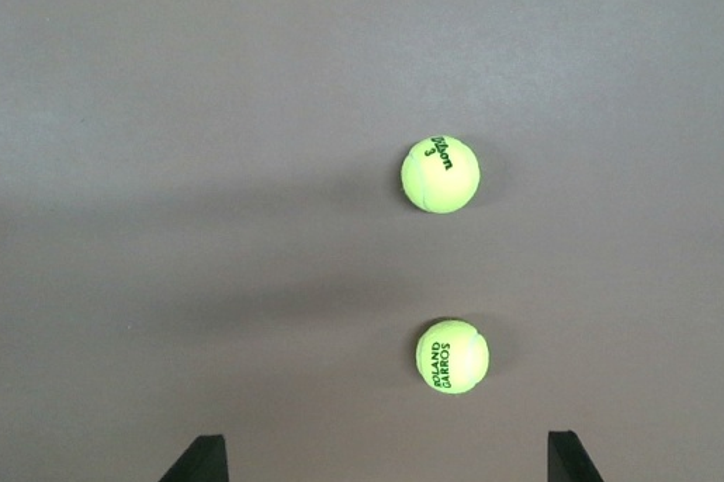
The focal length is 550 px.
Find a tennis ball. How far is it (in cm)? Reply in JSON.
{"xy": [440, 170], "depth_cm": 45.2}
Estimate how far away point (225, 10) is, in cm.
47.5
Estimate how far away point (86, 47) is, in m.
0.479
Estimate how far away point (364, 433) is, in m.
0.570
